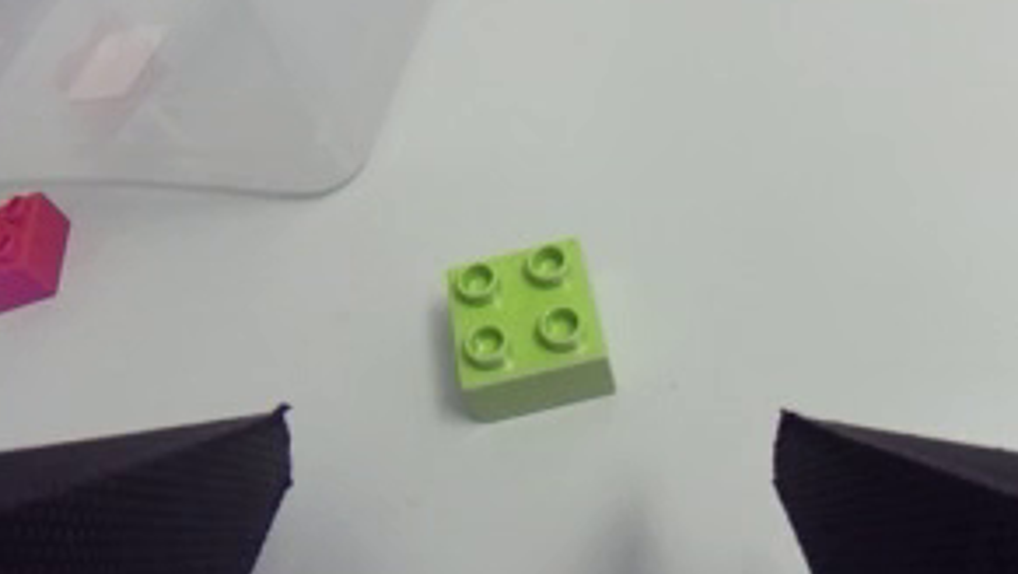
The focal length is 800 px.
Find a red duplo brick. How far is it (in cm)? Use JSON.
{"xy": [8, 267], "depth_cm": 21.5}
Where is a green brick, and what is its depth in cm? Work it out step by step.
Position in the image: (529, 358)
Edges: (505, 257), (543, 406)
Span in the image = √((543 − 505)² + (406 − 257)²) = 154 px
True span ≈ 3.4 cm
Depth = focal length × true span ÷ span in the image = 800 × 3.4 ÷ 154 = 17.7 cm
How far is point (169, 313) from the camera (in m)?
0.21
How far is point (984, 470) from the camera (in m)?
0.07
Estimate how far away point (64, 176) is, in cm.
25.9
